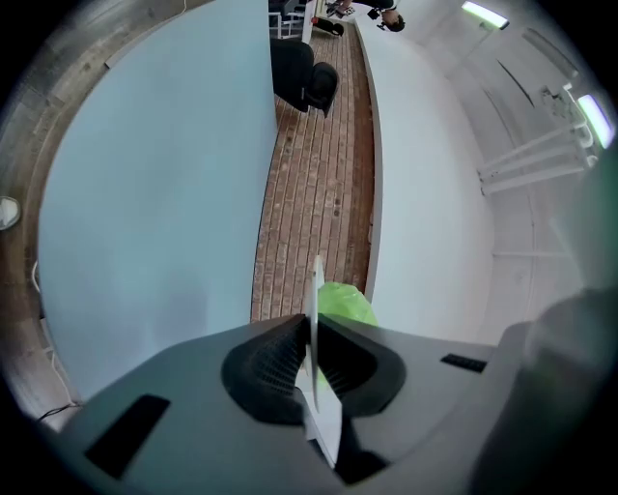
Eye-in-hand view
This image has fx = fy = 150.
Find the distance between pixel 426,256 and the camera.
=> 77.1cm.
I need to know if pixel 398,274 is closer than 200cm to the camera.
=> Yes.
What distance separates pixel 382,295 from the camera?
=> 73.5cm.
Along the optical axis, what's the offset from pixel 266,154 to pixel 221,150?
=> -39.9cm.
